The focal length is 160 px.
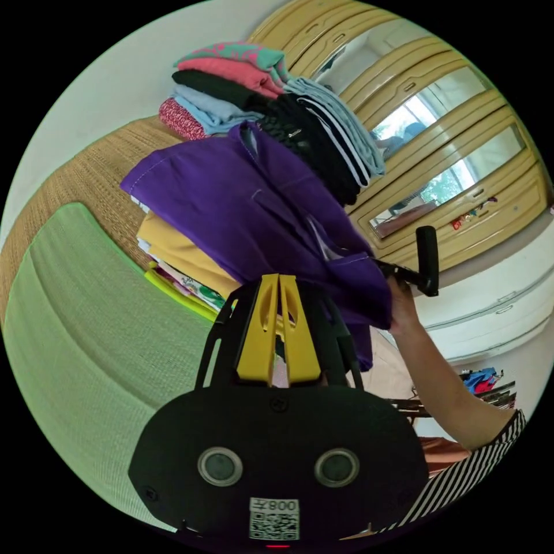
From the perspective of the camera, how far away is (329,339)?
3.01 inches

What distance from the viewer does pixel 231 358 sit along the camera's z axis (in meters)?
0.068

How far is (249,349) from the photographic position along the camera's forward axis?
7.3cm

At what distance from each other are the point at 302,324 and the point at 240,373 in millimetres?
40

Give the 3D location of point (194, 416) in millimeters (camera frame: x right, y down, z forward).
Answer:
(-30, 47, 41)

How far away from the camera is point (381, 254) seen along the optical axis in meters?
1.041

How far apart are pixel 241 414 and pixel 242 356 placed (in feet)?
0.093

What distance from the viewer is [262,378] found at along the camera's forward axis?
0.203ft

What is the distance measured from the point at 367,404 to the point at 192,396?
65 mm

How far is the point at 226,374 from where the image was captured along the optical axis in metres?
0.061

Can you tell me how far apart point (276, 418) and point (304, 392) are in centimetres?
1.4

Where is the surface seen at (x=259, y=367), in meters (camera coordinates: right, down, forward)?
(-0.009, 0.037, 0.066)

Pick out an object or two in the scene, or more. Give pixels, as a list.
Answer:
- purple vest [259, 213]
- green mat [98, 347]
- mirrored wardrobe [438, 173]

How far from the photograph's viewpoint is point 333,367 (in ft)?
0.210

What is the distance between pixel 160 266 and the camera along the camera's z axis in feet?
0.896
